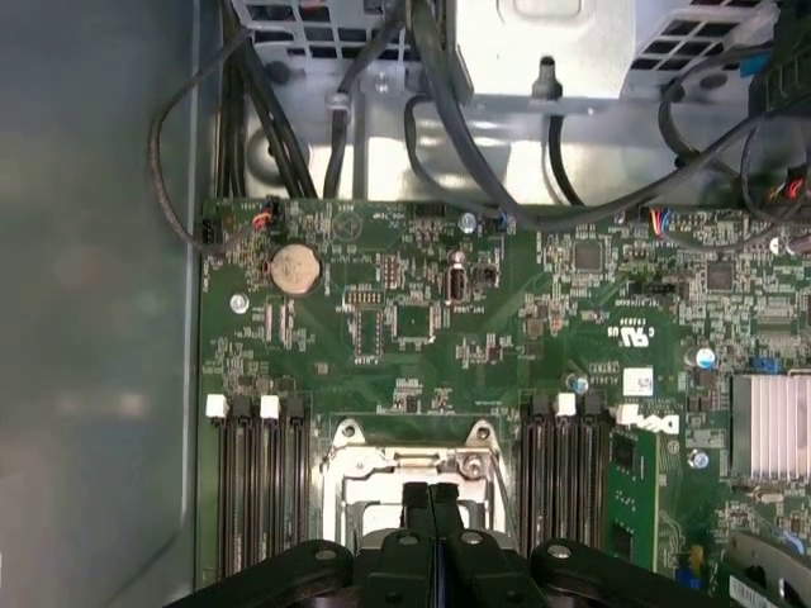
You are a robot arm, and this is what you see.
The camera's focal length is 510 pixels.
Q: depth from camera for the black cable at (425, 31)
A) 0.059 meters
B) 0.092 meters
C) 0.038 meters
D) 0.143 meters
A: D
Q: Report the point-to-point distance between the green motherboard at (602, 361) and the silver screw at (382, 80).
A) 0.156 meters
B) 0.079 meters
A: A
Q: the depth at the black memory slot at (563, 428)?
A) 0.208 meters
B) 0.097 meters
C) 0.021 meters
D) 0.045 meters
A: A
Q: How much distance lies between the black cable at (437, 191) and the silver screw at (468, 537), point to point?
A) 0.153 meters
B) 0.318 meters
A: A
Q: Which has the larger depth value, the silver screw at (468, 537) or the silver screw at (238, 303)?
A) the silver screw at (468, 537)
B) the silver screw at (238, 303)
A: B
